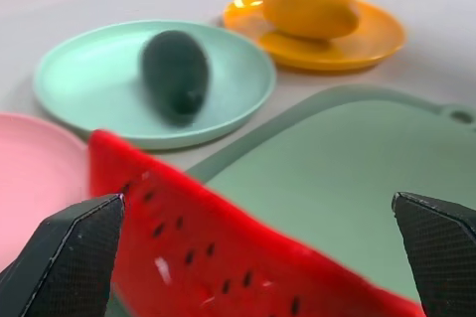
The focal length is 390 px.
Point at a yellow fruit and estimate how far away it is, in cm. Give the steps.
Pixel: (307, 7)
Endpoints: (263, 8), (357, 8)
Apparent size = 357 - 263 = 94 px
Physical size ~ 9.3 cm
Distance from the camera = focal length * physical size / apparent size = 390 * 9.3 / 94 = 38.6 cm
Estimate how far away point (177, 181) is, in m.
0.143
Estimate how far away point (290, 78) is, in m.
0.363
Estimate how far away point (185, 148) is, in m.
0.277
